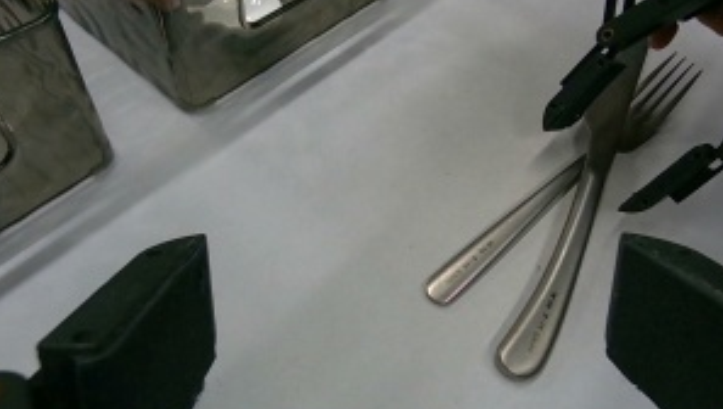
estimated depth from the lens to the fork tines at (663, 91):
29.8 centimetres
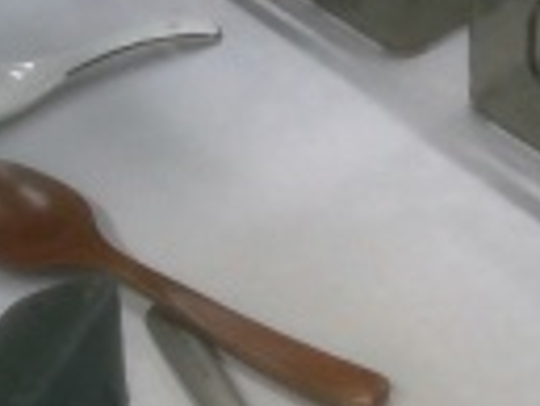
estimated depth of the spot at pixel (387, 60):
37.1 centimetres
